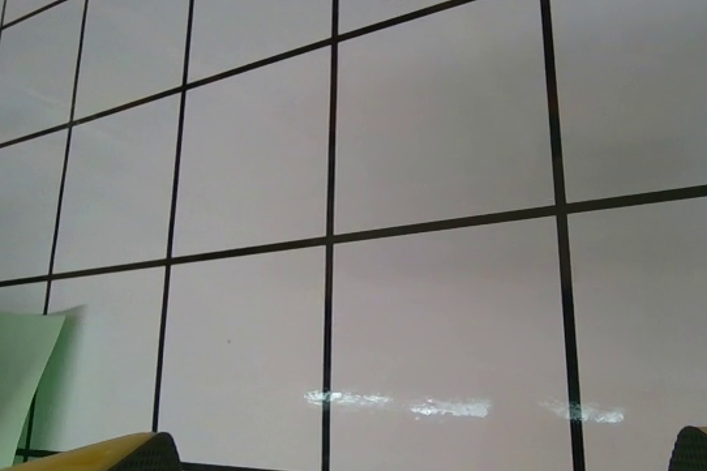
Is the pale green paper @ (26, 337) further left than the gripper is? yes
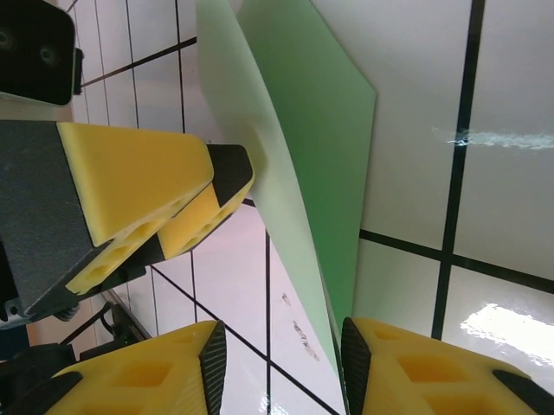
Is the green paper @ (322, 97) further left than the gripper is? no
